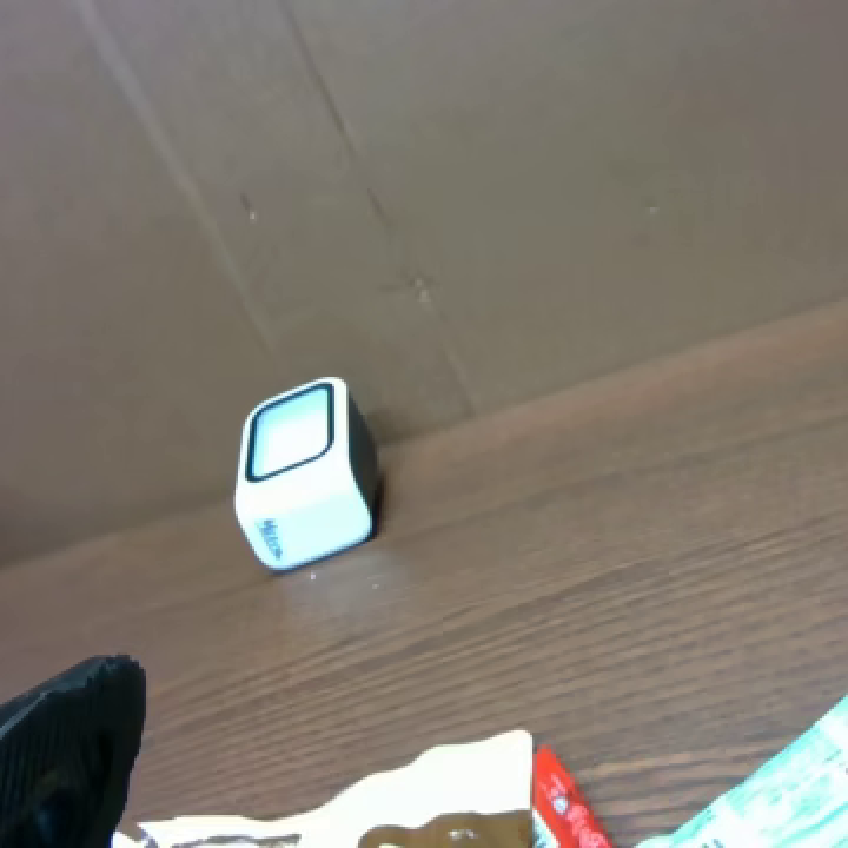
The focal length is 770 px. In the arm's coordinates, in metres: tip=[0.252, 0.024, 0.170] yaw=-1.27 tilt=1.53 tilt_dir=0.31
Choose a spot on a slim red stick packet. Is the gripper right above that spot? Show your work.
Slim red stick packet: at (561, 811)
Where the gripper would land: below the picture
Offset right in the picture ≈ -0.049 m
Offset up in the picture ≈ 0.113 m
Picture right, in the arm's axes = (cos(yaw), sin(yaw)) = (cos(-1.27), sin(-1.27)) = (0.296, -0.955)
Picture up, in the arm's axes = (-sin(yaw), cos(yaw)) = (0.955, 0.296)
Move = offset right × picture right + offset up × picture up = -0.049 × (0.296, -0.955) + 0.113 × (0.955, 0.296) = (0.093, 0.080) m
Target = tip + move = (0.252, 0.024) + (0.093, 0.080) = (0.345, 0.104) m
Length of the move = √(0.093² + 0.080²) = 0.123 m
Lined up (within 0.02 m)? 0.123 ≥ 0.02, so no
